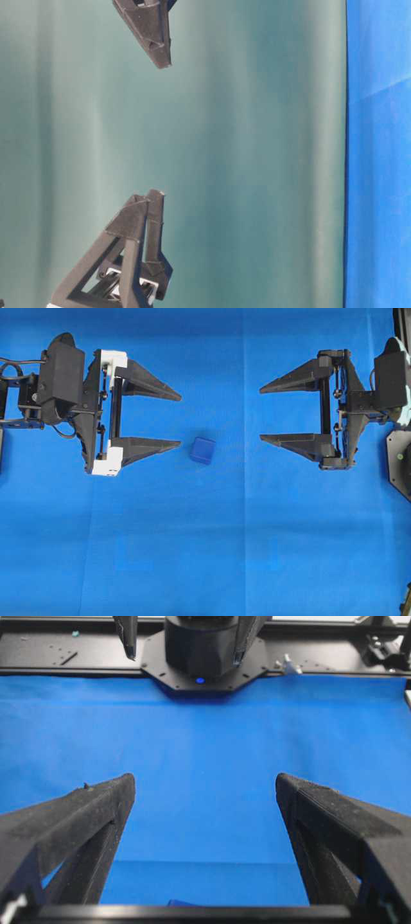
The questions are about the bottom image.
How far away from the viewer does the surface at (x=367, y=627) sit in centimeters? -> Approximately 76.2 centimeters.
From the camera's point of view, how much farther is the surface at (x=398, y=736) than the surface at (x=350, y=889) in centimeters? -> Approximately 45.2 centimeters.
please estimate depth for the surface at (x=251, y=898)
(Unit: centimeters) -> Approximately 40.7 centimeters.
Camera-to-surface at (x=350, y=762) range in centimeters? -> Approximately 54.1 centimeters.
